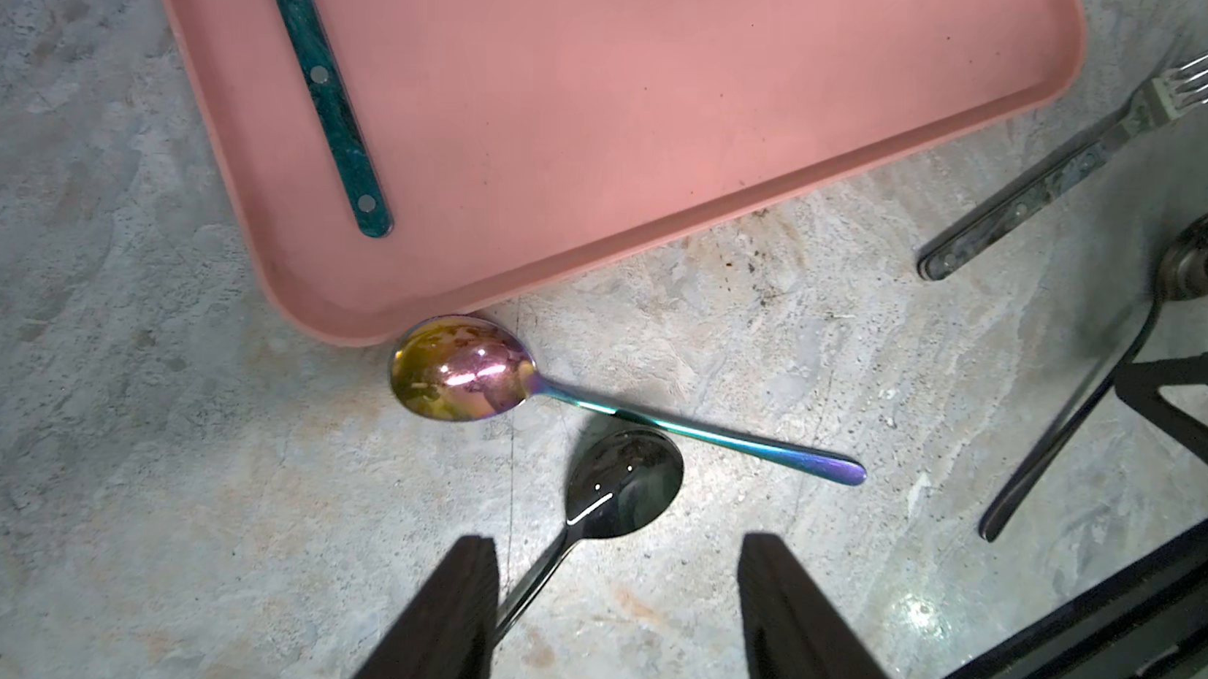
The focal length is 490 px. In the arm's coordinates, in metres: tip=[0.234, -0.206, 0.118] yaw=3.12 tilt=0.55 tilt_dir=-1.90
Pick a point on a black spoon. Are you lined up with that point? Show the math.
Black spoon: pixel (625, 484)
Going straight down, the gripper lands at: (572, 420)
Gap right in the picture ≈ 0.018 m
Gap up in the picture ≈ -0.020 m
Picture right, in the arm's axes = (cos(yaw), sin(yaw)) = (cos(3.12), sin(3.12)) = (-1.000, 0.022)
Picture up, in the arm's axes = (-sin(yaw), cos(yaw)) = (-0.022, -1.000)
Move = gap right * picture right + gap up * picture up = 0.018 * (-1.000, 0.022) + (-0.020) * (-0.022, -1.000) = (-0.018, 0.020) m
Target = tip + move = (0.234, -0.206) + (-0.018, 0.020) = (0.216, -0.186) m
Distance to move = sqrt((-0.018)^2 + 0.020^2) = 0.027 m
Lined up (within 0.02 m)? 0.027 >= 0.02, so no
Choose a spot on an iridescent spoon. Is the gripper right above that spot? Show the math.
Iridescent spoon: pixel (463, 377)
Going straight down, the gripper lands at: (572, 420)
Gap right in the picture ≈ -0.040 m
Gap up in the picture ≈ 0.021 m
Picture right, in the arm's axes = (cos(yaw), sin(yaw)) = (cos(3.12), sin(3.12)) = (-1.000, 0.022)
Picture up, in the arm's axes = (-sin(yaw), cos(yaw)) = (-0.022, -1.000)
Move = gap right * picture right + gap up * picture up = -0.040 * (-1.000, 0.022) + 0.021 * (-0.022, -1.000) = (0.040, -0.022) m
Target = tip + move = (0.234, -0.206) + (0.040, -0.022) = (0.274, -0.228) m
Distance to move = sqrt(0.040^2 + (-0.022)^2) = 0.046 m
Lined up (within 0.02 m)? 0.046 >= 0.02, so no
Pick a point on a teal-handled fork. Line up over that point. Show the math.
Teal-handled fork: pixel (313, 54)
Going straight down, the gripper lands at: (572, 420)
Gap right in the picture ≈ -0.097 m
Gap up in the picture ≈ 0.134 m
Picture right, in the arm's axes = (cos(yaw), sin(yaw)) = (cos(3.12), sin(3.12)) = (-1.000, 0.022)
Picture up, in the arm's axes = (-sin(yaw), cos(yaw)) = (-0.022, -1.000)
Move = gap right * picture right + gap up * picture up = -0.097 * (-1.000, 0.022) + 0.134 * (-0.022, -1.000) = (0.094, -0.136) m
Target = tip + move = (0.234, -0.206) + (0.094, -0.136) = (0.328, -0.342) m
Distance to move = sqrt(0.094^2 + (-0.136)^2) = 0.165 m
Lined up before the move (within 0.02 m)? 0.165 >= 0.02, so no
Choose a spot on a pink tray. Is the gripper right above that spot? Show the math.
Pink tray: pixel (645, 22)
Going straight down, the gripper lands at: (572, 420)
Gap right in the picture ≈ 0.032 m
Gap up in the picture ≈ 0.159 m
Picture right, in the arm's axes = (cos(yaw), sin(yaw)) = (cos(3.12), sin(3.12)) = (-1.000, 0.022)
Picture up, in the arm's axes = (-sin(yaw), cos(yaw)) = (-0.022, -1.000)
Move = gap right * picture right + gap up * picture up = 0.032 * (-1.000, 0.022) + 0.159 * (-0.022, -1.000) = (-0.035, -0.158) m
Target = tip + move = (0.234, -0.206) + (-0.035, -0.158) = (0.199, -0.364) m
Distance to move = sqrt((-0.035)^2 + (-0.158)^2) = 0.162 m
Lined up (within 0.02 m)? 0.162 >= 0.02, so no
